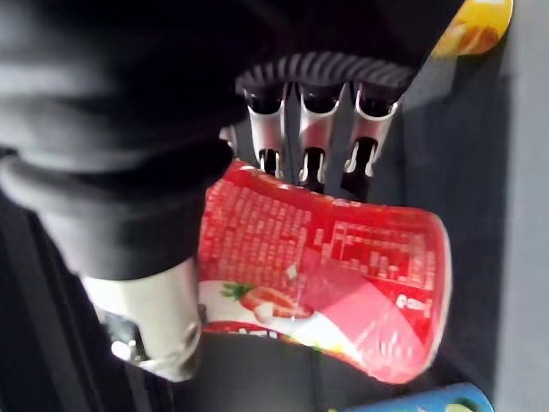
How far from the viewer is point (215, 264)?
9.1 centimetres

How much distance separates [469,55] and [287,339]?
0.38 meters

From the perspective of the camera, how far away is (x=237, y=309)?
0.09 metres

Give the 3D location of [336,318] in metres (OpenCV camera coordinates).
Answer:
(0.020, 0.036, 0.087)

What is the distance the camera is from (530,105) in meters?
0.26

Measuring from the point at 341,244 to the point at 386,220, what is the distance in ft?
0.06

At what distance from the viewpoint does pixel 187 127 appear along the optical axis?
51 millimetres

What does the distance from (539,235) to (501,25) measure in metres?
0.20

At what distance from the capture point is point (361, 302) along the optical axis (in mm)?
87

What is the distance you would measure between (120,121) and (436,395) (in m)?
0.50

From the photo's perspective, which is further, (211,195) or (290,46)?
(211,195)

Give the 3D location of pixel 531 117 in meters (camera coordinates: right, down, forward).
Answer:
(0.240, -0.082, 0.256)

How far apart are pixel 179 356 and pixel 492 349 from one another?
0.41 metres

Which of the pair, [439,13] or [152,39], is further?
[439,13]

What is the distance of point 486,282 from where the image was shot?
0.33m

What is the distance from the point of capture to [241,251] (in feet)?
0.30

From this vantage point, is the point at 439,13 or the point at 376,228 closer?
the point at 439,13

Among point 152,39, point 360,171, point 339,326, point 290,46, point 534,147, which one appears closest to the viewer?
point 152,39

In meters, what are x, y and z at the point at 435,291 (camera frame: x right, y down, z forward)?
(0.050, 0.027, 0.084)

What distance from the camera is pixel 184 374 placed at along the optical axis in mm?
85

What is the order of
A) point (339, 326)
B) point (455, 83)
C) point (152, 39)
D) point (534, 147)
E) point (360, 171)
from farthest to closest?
point (455, 83), point (534, 147), point (360, 171), point (339, 326), point (152, 39)

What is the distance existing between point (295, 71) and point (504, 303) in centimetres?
37.7

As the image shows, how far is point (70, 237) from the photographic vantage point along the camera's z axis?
0.178ft
